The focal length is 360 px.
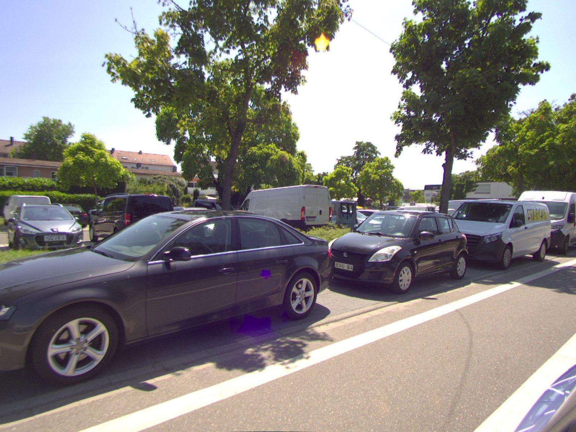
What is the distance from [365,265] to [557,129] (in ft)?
65.3

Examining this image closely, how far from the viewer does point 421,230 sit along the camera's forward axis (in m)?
8.29

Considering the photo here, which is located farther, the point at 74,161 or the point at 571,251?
the point at 74,161

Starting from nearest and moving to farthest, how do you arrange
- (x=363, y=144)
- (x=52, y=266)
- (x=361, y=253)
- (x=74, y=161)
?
(x=52, y=266)
(x=361, y=253)
(x=74, y=161)
(x=363, y=144)

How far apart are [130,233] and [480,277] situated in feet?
25.6

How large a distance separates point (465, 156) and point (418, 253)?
10.4 meters

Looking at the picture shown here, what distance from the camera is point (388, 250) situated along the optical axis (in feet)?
21.8

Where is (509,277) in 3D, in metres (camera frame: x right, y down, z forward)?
(5.35, 1.42, 8.88)

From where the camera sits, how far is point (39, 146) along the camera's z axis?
68.8m

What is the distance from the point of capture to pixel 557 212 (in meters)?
14.6

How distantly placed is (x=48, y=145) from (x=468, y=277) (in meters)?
80.6

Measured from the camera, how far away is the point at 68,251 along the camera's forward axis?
3.85m

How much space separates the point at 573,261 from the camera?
11912mm

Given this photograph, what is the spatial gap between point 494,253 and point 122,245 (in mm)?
9318

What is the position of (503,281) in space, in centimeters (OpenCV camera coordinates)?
(484, 141, 830)

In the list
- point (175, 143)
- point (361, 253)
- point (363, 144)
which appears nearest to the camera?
point (361, 253)

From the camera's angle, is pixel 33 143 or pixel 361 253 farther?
pixel 33 143

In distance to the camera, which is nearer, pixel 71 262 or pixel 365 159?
pixel 71 262

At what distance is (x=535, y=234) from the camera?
11.2m

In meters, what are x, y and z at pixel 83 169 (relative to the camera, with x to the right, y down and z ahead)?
(-15.34, -3.34, 26.15)

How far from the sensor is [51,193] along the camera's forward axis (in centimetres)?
2964

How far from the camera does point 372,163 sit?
5595 centimetres

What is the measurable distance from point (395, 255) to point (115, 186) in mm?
27444
